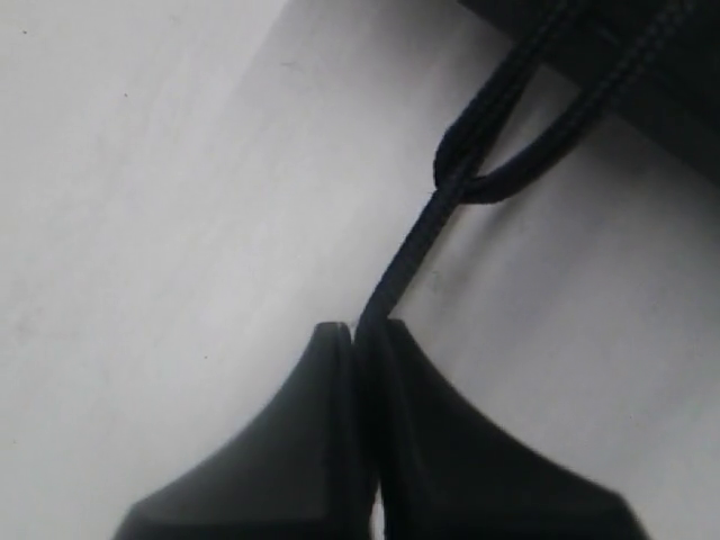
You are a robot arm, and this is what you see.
Prompt: What's the distance to the spot at (167,419) from the camera position?
Options: 23 centimetres | 42 centimetres | 13 centimetres
Response: 23 centimetres

Prompt: I need the actual distance from the spot at (167,419) to the spot at (64,448), not the on-screen one.
Options: 2 centimetres | 5 centimetres
Response: 5 centimetres

Prompt: So how far away from us is the spot at (496,36) in this picture?
Options: 21 centimetres | 42 centimetres | 83 centimetres
Response: 21 centimetres

Prompt: Relative to the camera, is the spot at (680,429) nearer than the spot at (64,448)?
Options: No | Yes
Response: Yes

Prompt: How far does the camera sit from the spot at (367,224)?
Options: 12 centimetres | 22 centimetres | 7 centimetres | 39 centimetres
Response: 22 centimetres

Prompt: i need the depth for the spot at (87,403)
Options: 24 centimetres | 14 centimetres
Response: 24 centimetres

Prompt: the depth at the spot at (372,79)?
Options: 22 centimetres | 37 centimetres
Response: 22 centimetres

